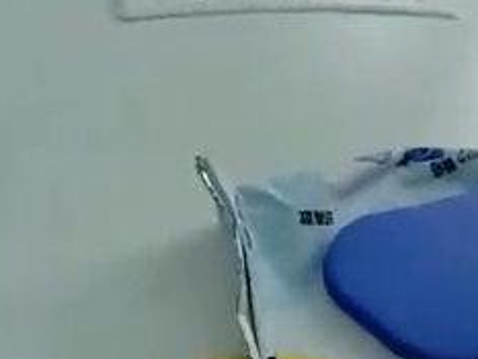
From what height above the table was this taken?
Approx. 143 millimeters.
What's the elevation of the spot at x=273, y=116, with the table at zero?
Approx. 0 millimeters.
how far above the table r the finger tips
Approx. 17 millimeters.
